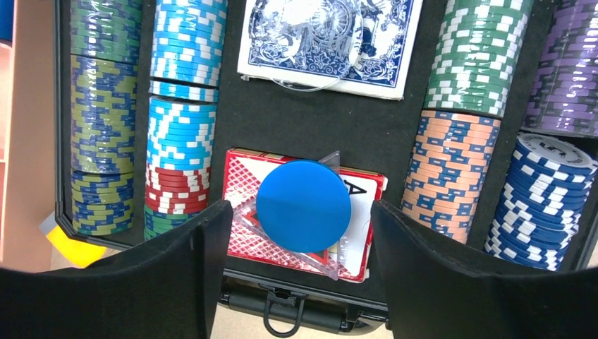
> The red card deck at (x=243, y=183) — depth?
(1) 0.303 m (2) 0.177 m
2
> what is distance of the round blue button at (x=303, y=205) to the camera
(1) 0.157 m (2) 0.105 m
1
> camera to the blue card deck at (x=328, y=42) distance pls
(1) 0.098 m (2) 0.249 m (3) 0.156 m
3
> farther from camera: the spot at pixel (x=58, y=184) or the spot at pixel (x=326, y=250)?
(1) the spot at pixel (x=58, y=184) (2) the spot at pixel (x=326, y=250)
1
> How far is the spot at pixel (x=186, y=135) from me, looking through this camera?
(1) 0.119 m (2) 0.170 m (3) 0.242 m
2
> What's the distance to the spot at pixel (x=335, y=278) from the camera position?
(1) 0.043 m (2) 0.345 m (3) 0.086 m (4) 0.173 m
4
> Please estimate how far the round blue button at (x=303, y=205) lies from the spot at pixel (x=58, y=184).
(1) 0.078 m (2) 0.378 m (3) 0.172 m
3
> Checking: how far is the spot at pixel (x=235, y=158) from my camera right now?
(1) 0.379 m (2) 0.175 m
2
